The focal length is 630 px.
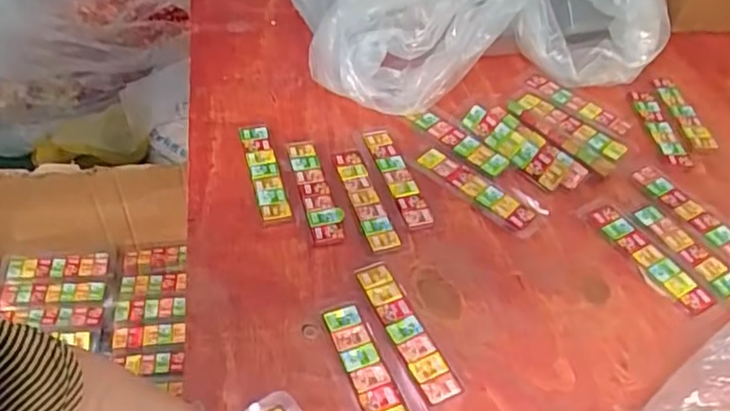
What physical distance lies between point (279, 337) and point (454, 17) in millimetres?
373

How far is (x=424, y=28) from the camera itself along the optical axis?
66.9 centimetres

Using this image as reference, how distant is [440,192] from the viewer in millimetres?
567

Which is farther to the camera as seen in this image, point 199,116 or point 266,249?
point 199,116

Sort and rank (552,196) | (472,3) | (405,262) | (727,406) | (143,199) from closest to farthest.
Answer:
(727,406) < (405,262) < (552,196) < (472,3) < (143,199)

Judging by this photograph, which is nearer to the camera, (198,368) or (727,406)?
(727,406)

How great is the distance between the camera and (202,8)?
74.6cm

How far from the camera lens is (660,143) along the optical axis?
64.1 centimetres

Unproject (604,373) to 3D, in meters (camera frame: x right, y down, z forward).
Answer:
(0.177, 0.123, 0.465)

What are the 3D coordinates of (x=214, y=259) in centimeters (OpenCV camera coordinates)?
(-12.2, 4.4, 50.9)

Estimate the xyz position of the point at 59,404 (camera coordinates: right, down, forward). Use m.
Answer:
(-0.139, 0.091, 0.287)

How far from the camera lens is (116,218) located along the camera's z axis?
0.788 m

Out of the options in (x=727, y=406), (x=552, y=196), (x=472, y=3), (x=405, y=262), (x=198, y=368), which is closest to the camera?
(x=727, y=406)

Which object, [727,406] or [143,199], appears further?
[143,199]

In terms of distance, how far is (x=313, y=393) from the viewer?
0.434 m

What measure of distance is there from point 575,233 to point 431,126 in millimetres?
174

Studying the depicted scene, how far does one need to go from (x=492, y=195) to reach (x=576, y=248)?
86mm

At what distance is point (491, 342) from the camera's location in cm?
47.5

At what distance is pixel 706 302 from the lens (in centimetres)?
50.6

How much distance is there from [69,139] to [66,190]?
0.781 meters

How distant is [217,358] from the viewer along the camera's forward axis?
44.9cm

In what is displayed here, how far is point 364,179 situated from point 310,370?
0.192 m

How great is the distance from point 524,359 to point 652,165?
276 millimetres
